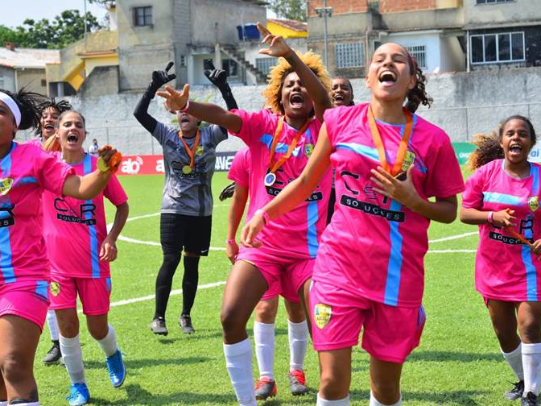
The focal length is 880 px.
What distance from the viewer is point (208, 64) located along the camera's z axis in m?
8.44

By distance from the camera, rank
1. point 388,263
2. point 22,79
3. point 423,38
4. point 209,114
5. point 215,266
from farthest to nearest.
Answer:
point 22,79
point 423,38
point 215,266
point 209,114
point 388,263

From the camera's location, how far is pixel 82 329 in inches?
392

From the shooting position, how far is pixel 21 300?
17.7ft

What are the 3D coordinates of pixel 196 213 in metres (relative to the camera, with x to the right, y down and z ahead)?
(-0.83, 0.12, 9.91)

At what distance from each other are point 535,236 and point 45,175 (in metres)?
3.78

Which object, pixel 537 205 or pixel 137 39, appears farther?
pixel 137 39

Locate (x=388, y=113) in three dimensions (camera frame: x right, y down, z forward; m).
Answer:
(0.70, -0.52, 5.17)

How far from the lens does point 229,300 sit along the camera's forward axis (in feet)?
20.1

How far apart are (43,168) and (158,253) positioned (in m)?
9.76

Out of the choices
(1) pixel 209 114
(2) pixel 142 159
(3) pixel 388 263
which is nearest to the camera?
(3) pixel 388 263

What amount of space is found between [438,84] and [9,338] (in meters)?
42.9

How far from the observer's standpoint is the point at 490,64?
5093 cm

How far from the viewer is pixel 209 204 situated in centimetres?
1008

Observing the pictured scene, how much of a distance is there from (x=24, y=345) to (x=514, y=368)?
3.89 metres

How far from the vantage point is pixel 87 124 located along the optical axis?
177ft

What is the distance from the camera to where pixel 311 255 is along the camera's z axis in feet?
20.8

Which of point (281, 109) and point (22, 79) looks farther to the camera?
point (22, 79)

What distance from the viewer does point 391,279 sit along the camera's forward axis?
502 cm

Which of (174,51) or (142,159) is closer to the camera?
(142,159)

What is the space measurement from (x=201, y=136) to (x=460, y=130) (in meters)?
34.4

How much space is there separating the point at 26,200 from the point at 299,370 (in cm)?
287

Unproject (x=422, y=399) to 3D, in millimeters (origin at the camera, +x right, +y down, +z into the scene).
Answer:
(1196, 1552, 6915)
